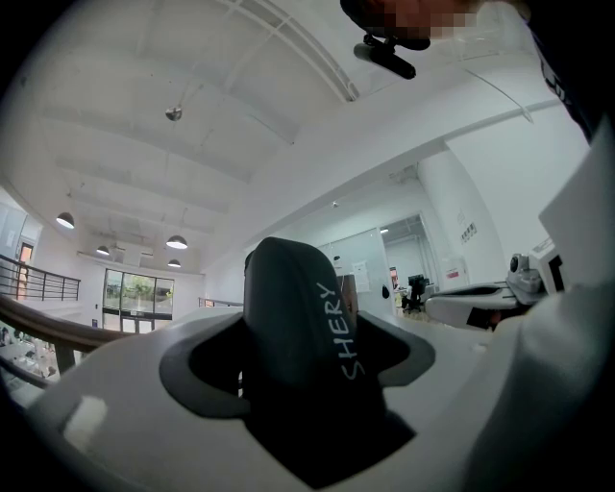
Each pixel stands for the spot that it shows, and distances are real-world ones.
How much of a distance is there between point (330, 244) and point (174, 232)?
5.182 m

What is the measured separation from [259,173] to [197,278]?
5562mm

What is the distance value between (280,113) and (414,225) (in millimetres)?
5430

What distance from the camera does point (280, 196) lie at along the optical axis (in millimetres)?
2133

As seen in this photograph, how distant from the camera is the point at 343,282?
4.094ft

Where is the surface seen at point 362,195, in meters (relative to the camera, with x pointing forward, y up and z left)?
(3.304, 1.167, -1.463)

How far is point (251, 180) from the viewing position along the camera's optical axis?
3.075 metres

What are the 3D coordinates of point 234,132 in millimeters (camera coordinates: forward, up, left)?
(1986, 1910, 1171)

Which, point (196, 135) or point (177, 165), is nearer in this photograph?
point (196, 135)

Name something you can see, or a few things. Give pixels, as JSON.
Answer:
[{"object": "black glasses case", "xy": [294, 316]}, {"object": "close glasses case", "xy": [298, 356]}]

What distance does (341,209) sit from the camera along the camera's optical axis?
3648 mm

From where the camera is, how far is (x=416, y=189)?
8.133 ft

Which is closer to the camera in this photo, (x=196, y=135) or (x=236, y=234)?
(x=196, y=135)

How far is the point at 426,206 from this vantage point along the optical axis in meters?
2.308

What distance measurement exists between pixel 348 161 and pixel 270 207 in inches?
53.84

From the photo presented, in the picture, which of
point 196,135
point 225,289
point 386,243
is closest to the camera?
point 196,135

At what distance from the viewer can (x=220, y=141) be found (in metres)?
2.095

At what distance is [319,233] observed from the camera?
3.999 meters
